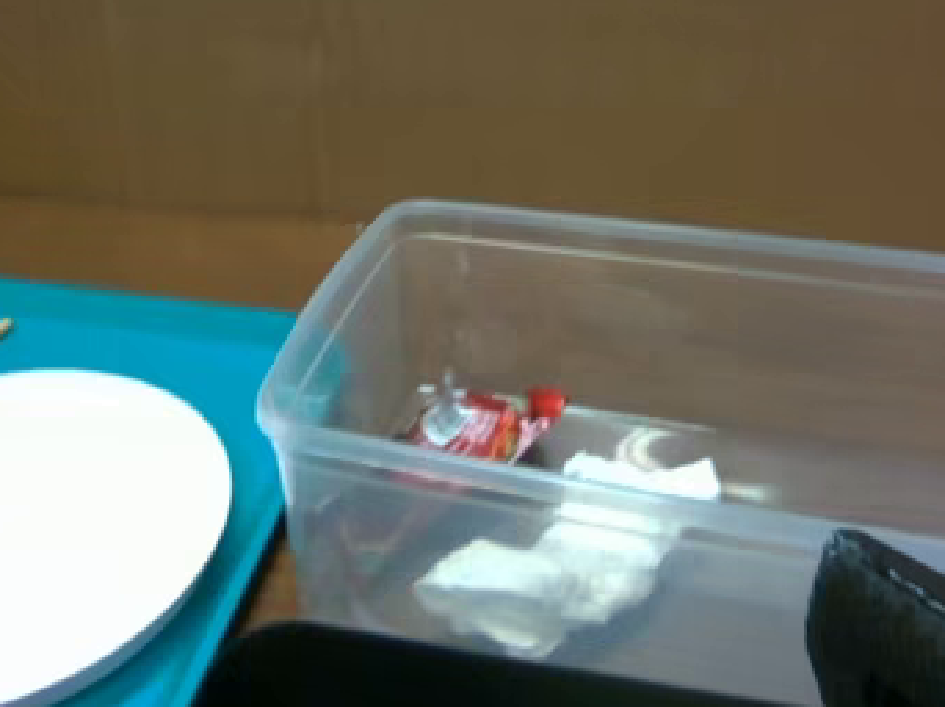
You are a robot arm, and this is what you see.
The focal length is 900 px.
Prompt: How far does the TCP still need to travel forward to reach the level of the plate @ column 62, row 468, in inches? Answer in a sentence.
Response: The fingertips would draw level with the plate @ column 62, row 468 after a forward move of 9.2 inches.

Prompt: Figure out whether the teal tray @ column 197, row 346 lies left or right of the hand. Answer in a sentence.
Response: To grasp the teal tray @ column 197, row 346, the jaws have to slide left.

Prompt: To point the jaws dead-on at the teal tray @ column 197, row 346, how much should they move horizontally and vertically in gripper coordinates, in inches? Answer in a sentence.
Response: To line the gripper up with the teal tray @ column 197, row 346 in its own frame, it should move 3.9 inches to the left and 7.0 inches down.

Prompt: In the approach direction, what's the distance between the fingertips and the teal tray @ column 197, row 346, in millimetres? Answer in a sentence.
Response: Only counting the approach direction, the teal tray @ column 197, row 346 is forward of the fingertip plane by 346 millimetres.

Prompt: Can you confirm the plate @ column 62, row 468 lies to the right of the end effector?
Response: nope

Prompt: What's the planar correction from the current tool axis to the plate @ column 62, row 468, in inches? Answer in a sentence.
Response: The in-plane displacement from the gripper axis to the plate @ column 62, row 468 amounts to 5.3 inches to the left and 6.8 inches down.

